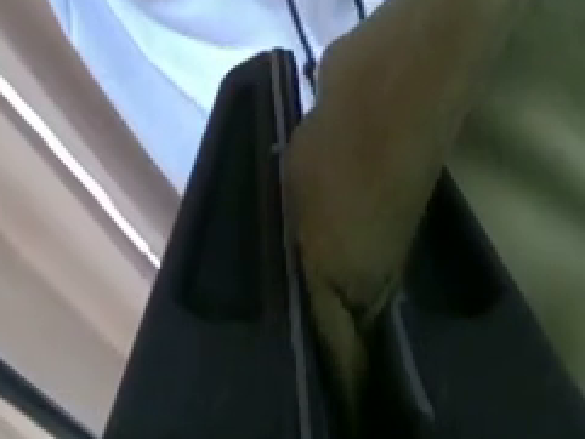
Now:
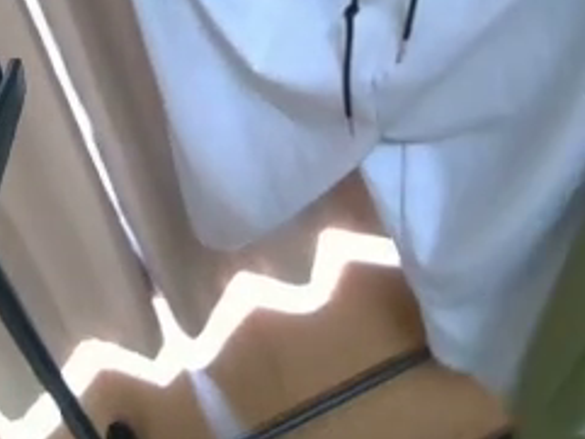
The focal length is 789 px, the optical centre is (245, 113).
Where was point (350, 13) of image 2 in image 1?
[306, 68]
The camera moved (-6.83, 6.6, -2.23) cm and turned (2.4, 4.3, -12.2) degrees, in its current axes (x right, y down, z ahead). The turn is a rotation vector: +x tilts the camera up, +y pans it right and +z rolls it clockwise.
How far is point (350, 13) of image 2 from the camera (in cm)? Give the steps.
In image 1: (306, 68)
Lens distortion: small
With the camera's turn undone = (306, 68) rotated by (-2.4, -4.3, 12.2) degrees = (252, 109)
Shift in x = 252 − 350 = -98 px
Pixels from centre = 252 − 245 = 7 px
Depth = (focal length × move right − pixels from centre × move ahead) ÷ shift = (789 × (-6.83) − 7 × (-2.23)) ÷ (-98) = (-5388.87 − (-15.61)) ÷ (-98) = -5373.26 ÷ (-98) = 54.8 cm
